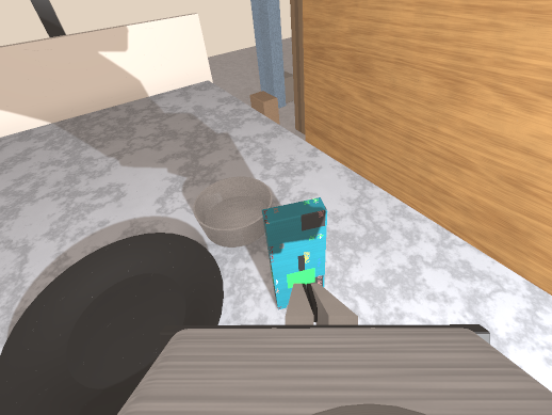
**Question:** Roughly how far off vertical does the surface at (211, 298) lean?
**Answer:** approximately 59°

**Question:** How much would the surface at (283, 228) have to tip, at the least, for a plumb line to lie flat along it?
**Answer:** approximately 0°

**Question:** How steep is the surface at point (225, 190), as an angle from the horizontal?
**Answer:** approximately 81°

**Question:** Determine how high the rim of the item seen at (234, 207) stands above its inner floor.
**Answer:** approximately 1.1 in

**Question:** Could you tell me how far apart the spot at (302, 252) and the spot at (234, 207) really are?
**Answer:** approximately 6.7 in

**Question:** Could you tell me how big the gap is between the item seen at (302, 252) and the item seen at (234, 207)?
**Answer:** approximately 2.7 in

